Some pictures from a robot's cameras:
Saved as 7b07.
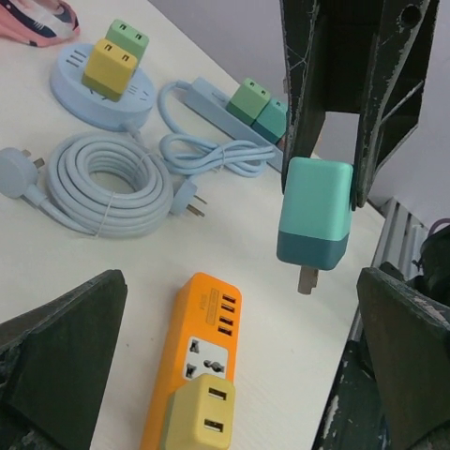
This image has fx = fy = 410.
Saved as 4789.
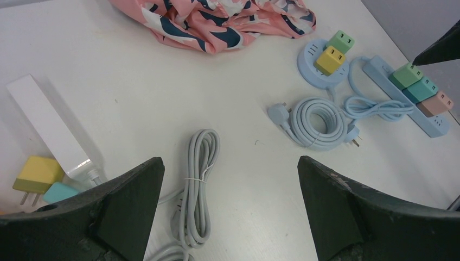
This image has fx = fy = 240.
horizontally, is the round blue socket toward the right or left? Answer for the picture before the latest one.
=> left
